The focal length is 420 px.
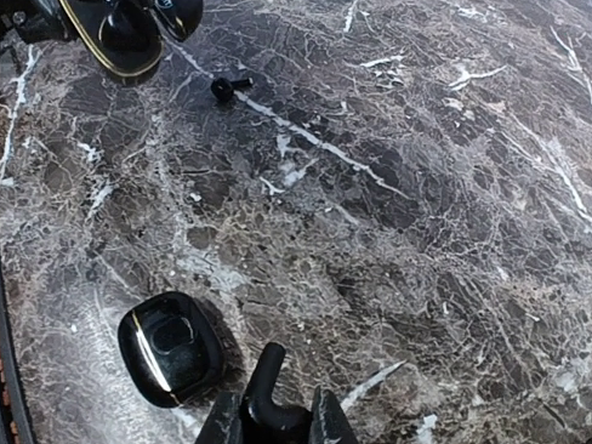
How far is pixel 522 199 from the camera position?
23.2cm

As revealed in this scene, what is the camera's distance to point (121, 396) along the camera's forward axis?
0.585 ft

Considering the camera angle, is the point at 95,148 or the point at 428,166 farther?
the point at 95,148

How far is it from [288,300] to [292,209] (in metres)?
0.056

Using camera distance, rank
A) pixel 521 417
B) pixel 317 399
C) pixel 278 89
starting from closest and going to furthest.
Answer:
pixel 317 399
pixel 521 417
pixel 278 89

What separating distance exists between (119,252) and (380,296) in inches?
5.74

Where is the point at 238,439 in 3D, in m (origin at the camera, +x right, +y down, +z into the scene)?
(-0.011, 0.042, 0.073)

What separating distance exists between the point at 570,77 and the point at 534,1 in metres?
0.152

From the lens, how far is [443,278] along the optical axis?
0.207 meters

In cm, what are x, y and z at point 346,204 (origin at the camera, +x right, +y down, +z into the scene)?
(2.9, -1.0, 23.6)

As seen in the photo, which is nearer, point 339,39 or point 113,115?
point 113,115

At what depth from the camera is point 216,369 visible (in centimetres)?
17.0

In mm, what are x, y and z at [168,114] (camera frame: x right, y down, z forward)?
(-94, -78, 288)

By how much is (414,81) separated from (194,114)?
167 mm

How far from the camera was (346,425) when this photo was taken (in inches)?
3.04

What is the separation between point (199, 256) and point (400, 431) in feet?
0.446

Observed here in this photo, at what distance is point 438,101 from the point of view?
0.930ft

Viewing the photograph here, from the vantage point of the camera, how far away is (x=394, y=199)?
0.237 m

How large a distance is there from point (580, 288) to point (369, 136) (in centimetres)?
16.3

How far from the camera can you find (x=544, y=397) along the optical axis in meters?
0.168

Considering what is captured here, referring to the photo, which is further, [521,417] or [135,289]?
[135,289]

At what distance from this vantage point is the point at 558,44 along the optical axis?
33.1 cm

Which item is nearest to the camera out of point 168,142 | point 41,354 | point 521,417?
point 521,417
